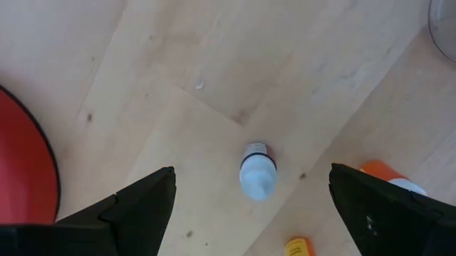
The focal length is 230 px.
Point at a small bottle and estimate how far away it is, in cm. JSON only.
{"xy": [256, 169], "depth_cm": 10.2}
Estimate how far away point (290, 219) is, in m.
0.143
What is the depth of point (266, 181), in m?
0.100
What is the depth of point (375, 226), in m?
0.077
